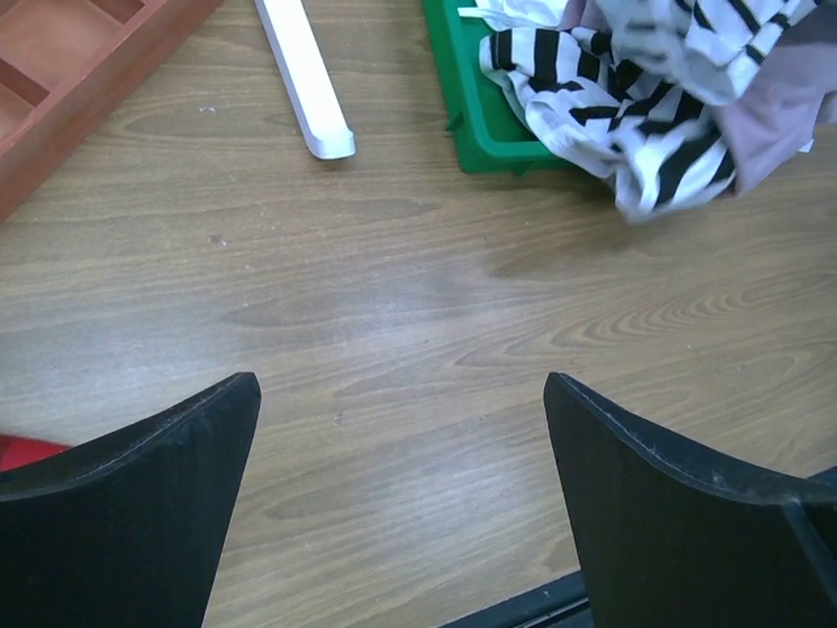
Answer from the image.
Prompt: If you push the cloth at (791, 97) toward the centre of the photo, on which side of it are you, right or left?
A) right B) left
Response: A

Prompt: Which way should the camera turn, left or right, for the bold black-and-white striped garment at (637, 131) to leave the frame before whatever is at the centre of the current view does?
A) left B) right
Response: A

Prompt: Hooking the cloth at (791, 97) and towing it rightward across the picture would take it which way, toward the centre or away from the centre?
A) toward the centre B) away from the centre
Response: B

